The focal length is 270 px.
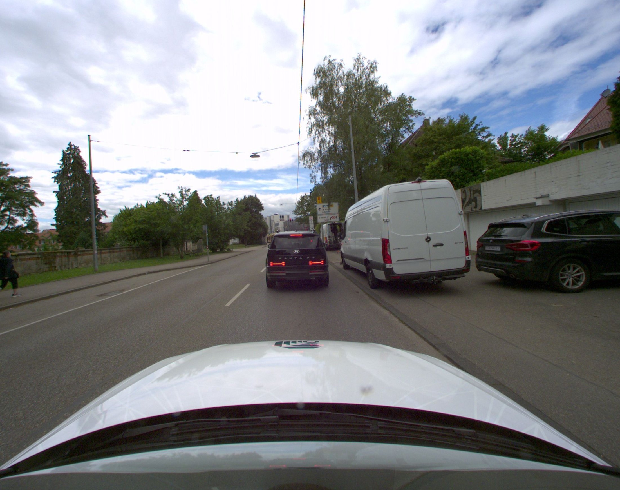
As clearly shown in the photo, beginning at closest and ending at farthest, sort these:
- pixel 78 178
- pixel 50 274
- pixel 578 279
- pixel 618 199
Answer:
pixel 578 279
pixel 618 199
pixel 50 274
pixel 78 178

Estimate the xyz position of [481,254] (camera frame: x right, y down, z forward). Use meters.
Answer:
(4.30, 0.24, 7.23)

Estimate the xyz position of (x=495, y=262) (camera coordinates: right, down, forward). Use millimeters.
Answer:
(4236, 392, 6602)

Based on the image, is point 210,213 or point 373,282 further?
point 210,213

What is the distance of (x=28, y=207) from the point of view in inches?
1628

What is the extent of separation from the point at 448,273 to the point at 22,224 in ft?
204

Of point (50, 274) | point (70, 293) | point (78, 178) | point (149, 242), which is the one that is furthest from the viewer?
point (78, 178)

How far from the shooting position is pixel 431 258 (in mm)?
6309

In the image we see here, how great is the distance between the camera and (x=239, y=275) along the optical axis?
11.1m

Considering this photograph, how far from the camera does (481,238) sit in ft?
23.2

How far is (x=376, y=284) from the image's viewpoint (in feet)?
24.8

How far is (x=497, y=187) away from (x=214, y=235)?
2962 cm

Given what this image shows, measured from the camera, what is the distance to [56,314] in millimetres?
6587

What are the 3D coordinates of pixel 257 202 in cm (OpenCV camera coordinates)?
(-1205, -961, 6105)

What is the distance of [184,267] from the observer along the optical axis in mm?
17931

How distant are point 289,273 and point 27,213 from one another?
52.8 metres

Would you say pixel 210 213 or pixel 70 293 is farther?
pixel 210 213

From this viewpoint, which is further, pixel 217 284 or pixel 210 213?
pixel 210 213

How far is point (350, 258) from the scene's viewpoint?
33.9 ft

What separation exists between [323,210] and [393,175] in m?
6.79

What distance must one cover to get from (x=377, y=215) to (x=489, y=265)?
287 centimetres

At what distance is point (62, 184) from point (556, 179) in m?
60.4

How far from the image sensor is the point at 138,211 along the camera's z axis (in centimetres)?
2552
